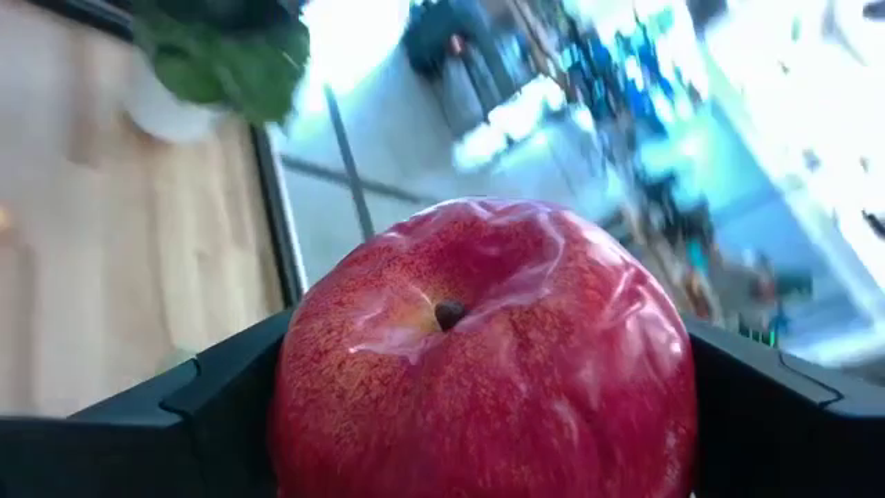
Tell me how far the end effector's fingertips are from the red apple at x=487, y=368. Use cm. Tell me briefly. The red apple at x=487, y=368 sits 4.4 centimeters from the gripper's fingertips.
